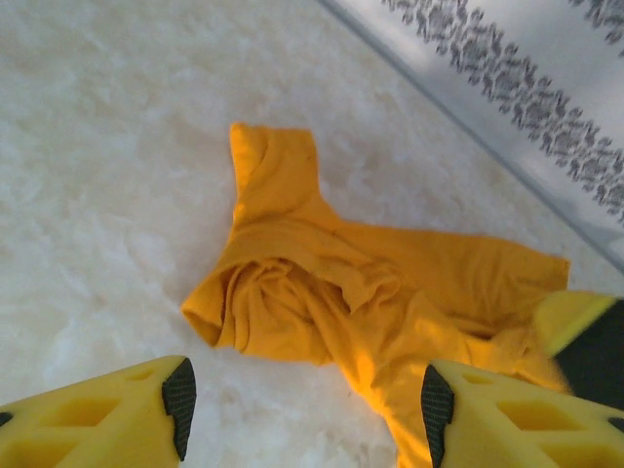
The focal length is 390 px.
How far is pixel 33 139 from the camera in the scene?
29.1cm

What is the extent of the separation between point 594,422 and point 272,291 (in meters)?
0.26

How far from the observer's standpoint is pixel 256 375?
12.31 inches

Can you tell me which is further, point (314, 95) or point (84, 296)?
point (314, 95)

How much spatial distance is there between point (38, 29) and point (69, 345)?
0.858ft

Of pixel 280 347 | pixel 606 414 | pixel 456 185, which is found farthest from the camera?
pixel 456 185

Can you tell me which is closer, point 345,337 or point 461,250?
point 345,337

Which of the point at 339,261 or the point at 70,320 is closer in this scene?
the point at 70,320

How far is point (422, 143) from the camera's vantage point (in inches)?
19.18

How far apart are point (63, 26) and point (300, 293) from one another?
0.31m

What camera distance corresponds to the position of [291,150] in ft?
1.27

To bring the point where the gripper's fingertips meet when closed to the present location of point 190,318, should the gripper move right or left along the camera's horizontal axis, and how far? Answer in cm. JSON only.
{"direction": "left", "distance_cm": 8.8}

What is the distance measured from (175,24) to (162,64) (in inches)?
2.10

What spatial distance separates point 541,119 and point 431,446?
0.55 m

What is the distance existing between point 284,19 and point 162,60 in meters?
0.17

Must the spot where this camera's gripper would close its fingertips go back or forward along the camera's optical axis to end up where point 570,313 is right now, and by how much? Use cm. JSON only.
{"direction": "forward", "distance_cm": 7.0}

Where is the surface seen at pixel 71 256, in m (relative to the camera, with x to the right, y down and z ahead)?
(-0.172, 0.014, 0.279)

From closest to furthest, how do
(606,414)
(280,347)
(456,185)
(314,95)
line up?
(606,414), (280,347), (314,95), (456,185)

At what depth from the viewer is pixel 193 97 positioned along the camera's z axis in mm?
363

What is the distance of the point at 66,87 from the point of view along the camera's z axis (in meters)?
0.31

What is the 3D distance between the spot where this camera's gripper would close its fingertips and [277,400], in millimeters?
243

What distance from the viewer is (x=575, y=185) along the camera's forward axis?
22.07 inches

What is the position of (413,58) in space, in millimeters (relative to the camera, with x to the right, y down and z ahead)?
(147, -242, 518)

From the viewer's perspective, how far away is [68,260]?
0.28 meters

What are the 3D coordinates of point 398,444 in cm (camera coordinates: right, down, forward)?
(8.2, 18.3, 33.7)

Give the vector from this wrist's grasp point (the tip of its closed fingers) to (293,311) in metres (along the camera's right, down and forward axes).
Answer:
(-0.010, 0.027, 0.224)

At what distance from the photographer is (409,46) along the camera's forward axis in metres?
0.51
